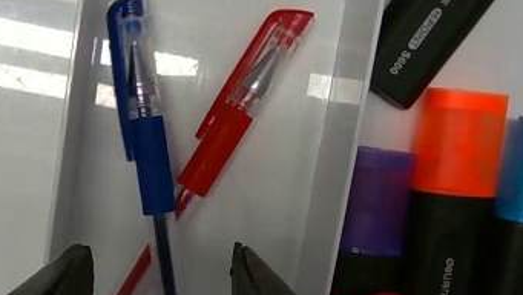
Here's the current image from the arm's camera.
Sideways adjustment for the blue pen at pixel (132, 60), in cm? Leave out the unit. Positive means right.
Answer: -1.0
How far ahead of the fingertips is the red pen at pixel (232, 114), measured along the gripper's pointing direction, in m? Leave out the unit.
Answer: 0.056
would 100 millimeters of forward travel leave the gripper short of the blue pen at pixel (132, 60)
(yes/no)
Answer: No.
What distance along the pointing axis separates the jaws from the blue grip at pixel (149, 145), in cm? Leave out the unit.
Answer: 4.7
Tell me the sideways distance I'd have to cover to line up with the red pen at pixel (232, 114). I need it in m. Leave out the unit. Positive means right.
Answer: 0.020
